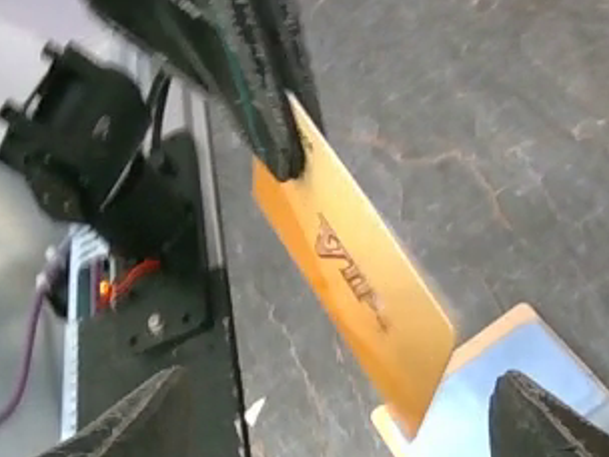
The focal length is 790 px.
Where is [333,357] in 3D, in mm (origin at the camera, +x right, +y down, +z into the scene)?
(17, 76, 454)

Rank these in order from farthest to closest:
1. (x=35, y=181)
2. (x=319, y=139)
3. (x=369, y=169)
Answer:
(x=369, y=169) → (x=35, y=181) → (x=319, y=139)

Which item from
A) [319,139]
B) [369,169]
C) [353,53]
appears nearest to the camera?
[319,139]

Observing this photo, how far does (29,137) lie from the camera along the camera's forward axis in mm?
455

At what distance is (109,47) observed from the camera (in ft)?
2.552

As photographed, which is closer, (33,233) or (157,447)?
(157,447)

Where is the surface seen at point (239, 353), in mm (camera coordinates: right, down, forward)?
(-40, 78, 488)

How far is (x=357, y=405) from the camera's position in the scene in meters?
0.427

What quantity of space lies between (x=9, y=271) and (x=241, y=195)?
0.209 m

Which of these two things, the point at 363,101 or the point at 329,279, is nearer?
the point at 329,279

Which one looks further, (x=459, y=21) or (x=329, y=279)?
(x=459, y=21)

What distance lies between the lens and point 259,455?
0.436 metres

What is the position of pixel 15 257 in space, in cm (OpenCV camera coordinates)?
(-23.3, 2.4, 64.6)

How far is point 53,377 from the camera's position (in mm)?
542

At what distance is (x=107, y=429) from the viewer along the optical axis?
112 millimetres

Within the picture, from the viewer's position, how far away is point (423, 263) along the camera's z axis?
1.531 ft

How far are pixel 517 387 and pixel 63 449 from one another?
73 millimetres

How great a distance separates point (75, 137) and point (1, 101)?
1.71 inches

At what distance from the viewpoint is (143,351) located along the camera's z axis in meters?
0.516

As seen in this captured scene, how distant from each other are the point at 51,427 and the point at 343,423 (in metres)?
0.210

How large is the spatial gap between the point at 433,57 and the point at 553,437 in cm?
49.7

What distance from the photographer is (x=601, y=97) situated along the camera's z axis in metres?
0.483

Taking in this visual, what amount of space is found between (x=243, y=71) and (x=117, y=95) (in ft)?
1.106
